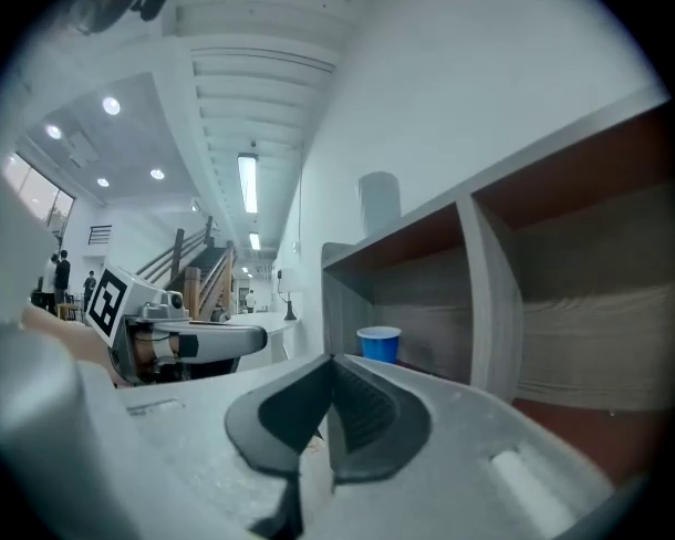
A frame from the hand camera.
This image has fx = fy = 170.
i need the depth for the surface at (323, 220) approx. 85.1 cm
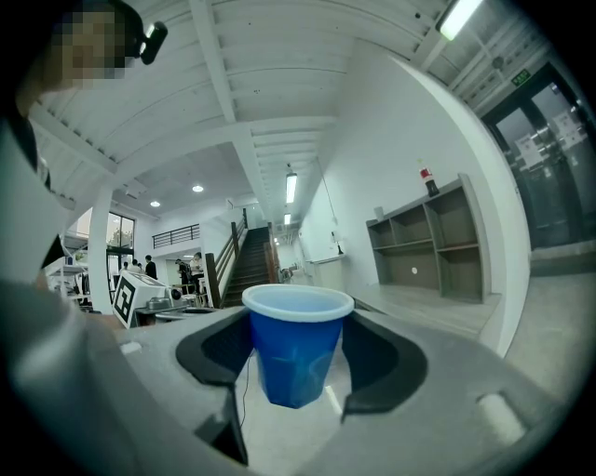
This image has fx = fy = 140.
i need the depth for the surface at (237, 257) approx. 443.4 cm
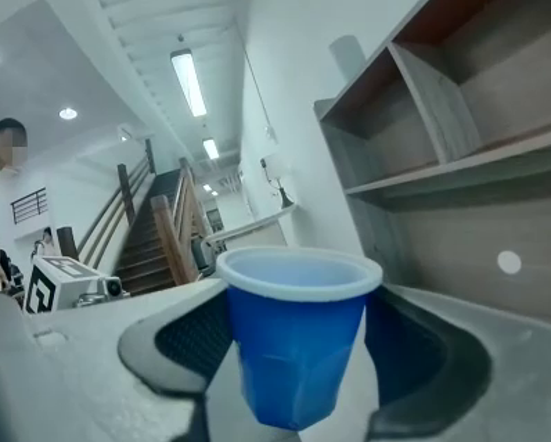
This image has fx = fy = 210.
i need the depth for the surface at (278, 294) approx. 8.5 cm
